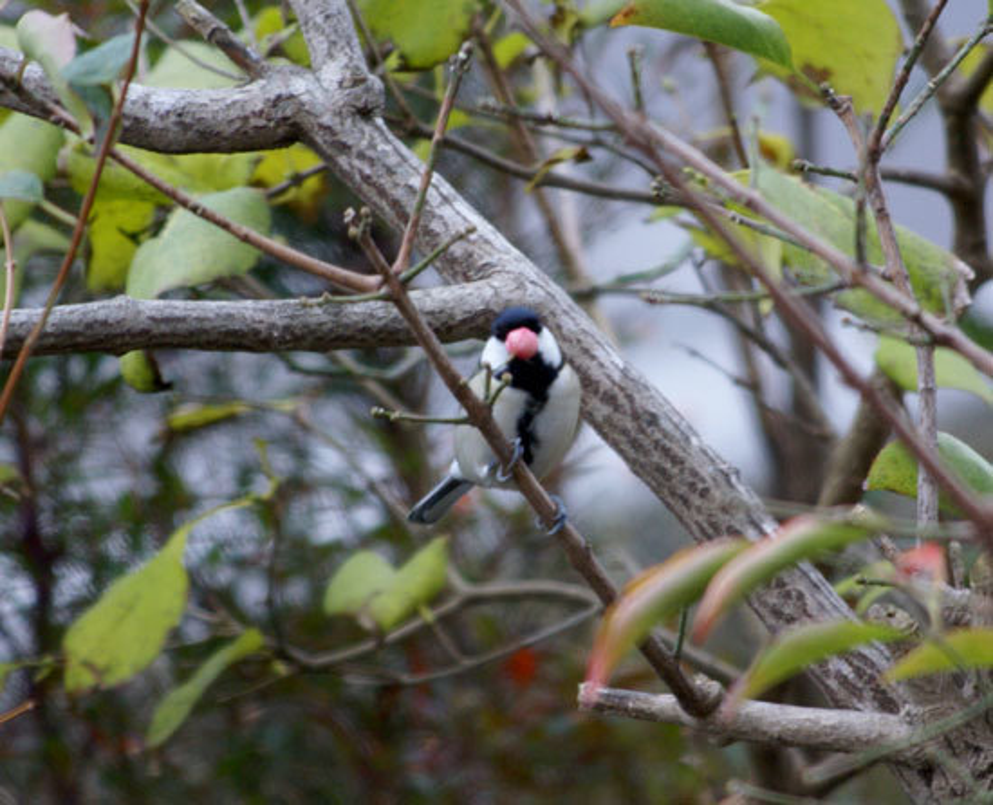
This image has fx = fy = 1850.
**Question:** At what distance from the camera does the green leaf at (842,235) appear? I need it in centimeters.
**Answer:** 66.4

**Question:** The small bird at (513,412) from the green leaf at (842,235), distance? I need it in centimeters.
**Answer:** 21.5

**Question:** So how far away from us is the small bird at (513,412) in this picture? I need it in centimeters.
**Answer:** 83.3

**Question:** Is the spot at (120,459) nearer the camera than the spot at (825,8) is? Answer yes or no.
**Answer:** No.

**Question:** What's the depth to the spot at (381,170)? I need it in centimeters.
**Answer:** 64.5

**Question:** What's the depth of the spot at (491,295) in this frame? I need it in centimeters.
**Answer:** 63.2

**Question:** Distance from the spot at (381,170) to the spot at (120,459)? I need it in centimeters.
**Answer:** 46.2

